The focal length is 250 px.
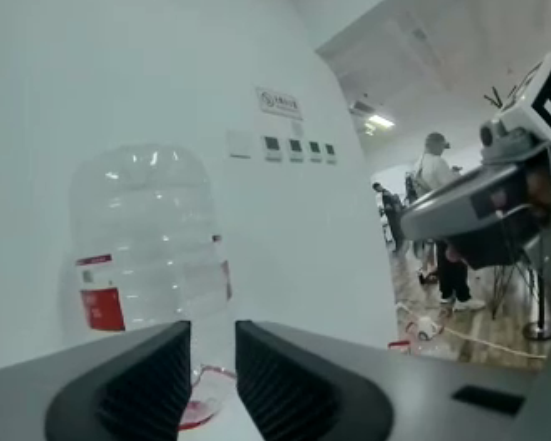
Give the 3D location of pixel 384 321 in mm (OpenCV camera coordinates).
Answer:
(586, 523, 1308)

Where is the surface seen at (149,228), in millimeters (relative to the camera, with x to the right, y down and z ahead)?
(-154, 11, 285)

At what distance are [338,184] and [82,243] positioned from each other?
42.21 inches

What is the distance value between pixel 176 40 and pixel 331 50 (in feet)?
3.677

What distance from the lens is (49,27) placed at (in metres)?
0.378

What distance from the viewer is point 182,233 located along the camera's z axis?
0.314 metres

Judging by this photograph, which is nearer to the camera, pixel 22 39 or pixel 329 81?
pixel 22 39

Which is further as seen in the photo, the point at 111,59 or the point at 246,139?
the point at 246,139

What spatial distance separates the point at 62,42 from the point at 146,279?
678 millimetres

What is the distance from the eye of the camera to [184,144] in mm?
642

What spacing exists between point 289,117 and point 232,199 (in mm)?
503

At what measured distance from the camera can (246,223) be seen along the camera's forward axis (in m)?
0.754

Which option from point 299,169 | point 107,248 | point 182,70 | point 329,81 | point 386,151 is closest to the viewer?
point 107,248

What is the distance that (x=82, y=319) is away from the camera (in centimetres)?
39.6

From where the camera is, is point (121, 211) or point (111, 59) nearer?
point (121, 211)

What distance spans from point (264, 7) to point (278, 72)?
50.9 cm

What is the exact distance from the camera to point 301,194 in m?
0.967

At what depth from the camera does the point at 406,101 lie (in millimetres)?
5248

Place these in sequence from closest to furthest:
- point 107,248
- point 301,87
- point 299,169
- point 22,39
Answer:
point 107,248, point 22,39, point 299,169, point 301,87

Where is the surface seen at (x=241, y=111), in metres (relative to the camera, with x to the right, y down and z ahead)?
(-0.107, -0.381, 0.827)

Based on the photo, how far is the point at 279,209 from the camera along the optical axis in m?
0.867

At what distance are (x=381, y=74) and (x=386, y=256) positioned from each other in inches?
157.78

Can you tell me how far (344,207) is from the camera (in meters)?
1.178
